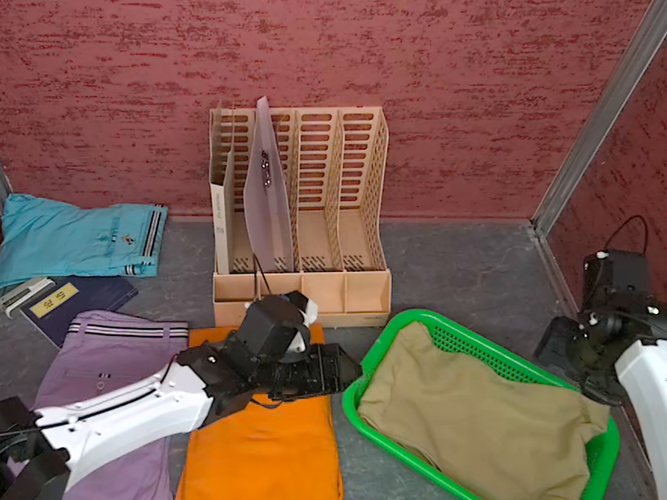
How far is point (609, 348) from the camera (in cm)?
55.4
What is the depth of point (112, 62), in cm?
97.2
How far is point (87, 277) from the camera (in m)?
1.108
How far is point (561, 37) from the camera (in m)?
0.939
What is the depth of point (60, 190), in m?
1.211
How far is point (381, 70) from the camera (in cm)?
98.4
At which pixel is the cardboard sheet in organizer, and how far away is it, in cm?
(221, 194), 86.4 cm
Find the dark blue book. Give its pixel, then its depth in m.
(53, 315), 1.053 m
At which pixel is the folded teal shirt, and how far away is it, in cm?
(42, 239), 115.5 cm
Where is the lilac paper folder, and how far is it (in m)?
(269, 224), 1.201 m
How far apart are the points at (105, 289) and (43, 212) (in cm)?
25.9
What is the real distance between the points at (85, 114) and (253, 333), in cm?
64.9
